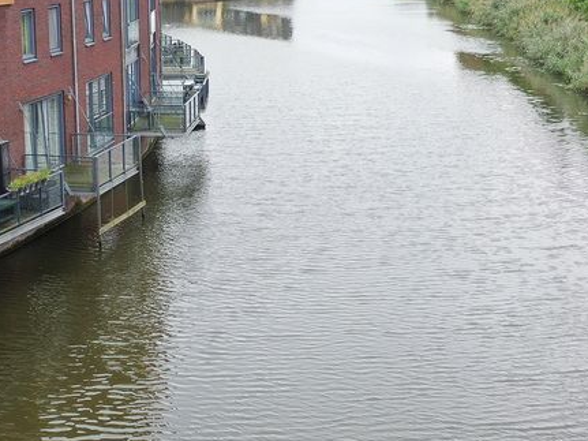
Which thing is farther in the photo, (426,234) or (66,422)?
(426,234)

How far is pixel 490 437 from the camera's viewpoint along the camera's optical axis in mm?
16203

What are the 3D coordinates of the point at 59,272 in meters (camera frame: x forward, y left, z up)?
(23.04, 4.63, -1.02)

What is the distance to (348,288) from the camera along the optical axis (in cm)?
2221

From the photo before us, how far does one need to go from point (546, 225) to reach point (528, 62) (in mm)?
29857

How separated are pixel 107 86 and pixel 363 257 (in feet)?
29.4

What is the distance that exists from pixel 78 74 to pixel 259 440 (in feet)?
44.0

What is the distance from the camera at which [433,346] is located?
63.9 ft

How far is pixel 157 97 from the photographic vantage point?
3284cm

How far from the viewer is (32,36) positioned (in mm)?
24648

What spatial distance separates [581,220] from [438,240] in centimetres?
402

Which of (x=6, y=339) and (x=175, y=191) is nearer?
(x=6, y=339)

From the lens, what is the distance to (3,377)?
17.9 metres

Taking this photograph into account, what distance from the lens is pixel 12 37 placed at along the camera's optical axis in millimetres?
23575

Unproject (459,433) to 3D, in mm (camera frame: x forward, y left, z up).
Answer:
(16307, -2256, -2920)

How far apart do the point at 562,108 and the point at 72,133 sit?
22.0 meters

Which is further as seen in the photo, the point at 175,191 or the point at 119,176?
the point at 175,191

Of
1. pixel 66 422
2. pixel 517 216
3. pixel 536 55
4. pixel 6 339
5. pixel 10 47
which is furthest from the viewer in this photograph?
pixel 536 55

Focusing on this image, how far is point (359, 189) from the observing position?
30205 millimetres

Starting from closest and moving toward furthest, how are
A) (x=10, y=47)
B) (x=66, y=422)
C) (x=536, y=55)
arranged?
1. (x=66, y=422)
2. (x=10, y=47)
3. (x=536, y=55)

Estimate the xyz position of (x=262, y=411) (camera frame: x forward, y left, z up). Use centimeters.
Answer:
(1681, 45, -272)

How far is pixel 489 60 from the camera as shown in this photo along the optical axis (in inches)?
2219

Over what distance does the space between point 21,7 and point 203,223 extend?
6.36 meters
